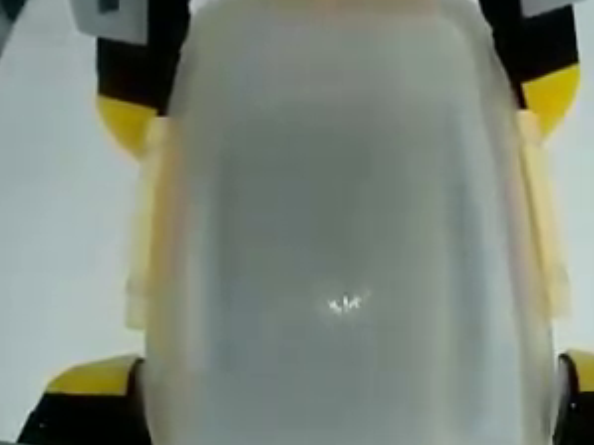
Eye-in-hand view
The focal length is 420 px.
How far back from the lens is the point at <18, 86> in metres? 0.224 metres
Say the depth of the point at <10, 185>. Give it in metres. 0.205 metres
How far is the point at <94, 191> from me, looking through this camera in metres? 0.198 metres
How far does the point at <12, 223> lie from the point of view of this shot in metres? 0.198 metres
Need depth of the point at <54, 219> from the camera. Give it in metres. 0.196 metres
